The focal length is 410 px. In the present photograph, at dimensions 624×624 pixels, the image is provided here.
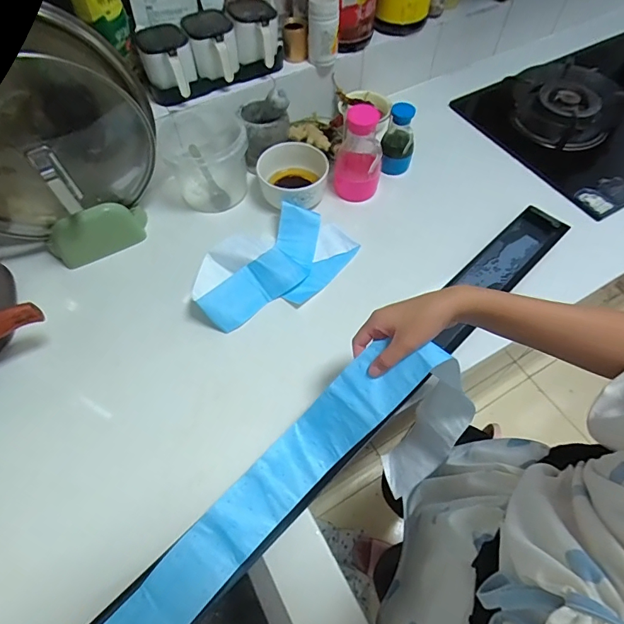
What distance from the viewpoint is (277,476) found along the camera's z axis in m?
0.492

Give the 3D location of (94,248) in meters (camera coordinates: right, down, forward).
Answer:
(-0.354, -0.103, 0.666)

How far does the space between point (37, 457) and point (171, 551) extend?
23.4cm

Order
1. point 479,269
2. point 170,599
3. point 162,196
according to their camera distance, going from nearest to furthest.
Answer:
1. point 170,599
2. point 479,269
3. point 162,196

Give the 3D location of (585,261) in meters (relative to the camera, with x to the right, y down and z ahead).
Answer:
(0.538, -0.098, 0.805)

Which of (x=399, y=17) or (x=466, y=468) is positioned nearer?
(x=466, y=468)

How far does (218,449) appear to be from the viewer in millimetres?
562

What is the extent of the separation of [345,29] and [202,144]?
1.080 feet

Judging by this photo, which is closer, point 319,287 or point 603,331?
point 603,331

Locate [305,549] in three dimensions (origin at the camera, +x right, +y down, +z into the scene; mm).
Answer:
(-8, 277, 479)

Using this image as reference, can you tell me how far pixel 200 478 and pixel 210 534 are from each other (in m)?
0.087

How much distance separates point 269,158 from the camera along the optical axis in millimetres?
785

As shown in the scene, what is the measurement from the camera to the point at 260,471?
1.623 feet

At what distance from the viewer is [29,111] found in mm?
597

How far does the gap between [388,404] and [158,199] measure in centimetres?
57.5

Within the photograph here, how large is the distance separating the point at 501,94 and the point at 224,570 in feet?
3.159

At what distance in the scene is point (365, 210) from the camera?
0.780 m

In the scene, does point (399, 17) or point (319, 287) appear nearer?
point (319, 287)

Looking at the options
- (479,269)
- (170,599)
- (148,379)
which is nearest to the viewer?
(170,599)

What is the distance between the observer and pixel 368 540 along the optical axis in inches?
45.03

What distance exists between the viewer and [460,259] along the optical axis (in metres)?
0.905

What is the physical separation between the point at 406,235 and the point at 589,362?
1.805ft

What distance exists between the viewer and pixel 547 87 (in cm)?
82.8
